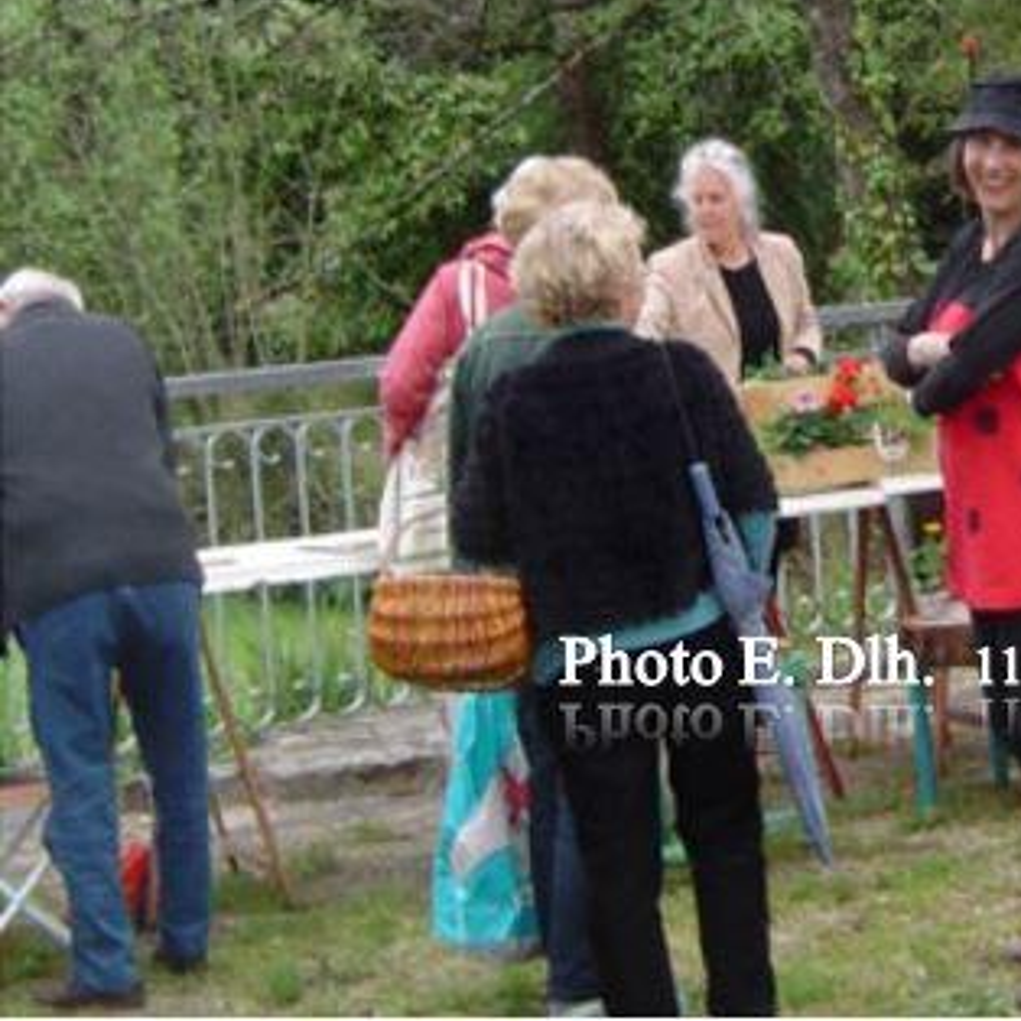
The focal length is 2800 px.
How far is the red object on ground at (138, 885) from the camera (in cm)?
659.8
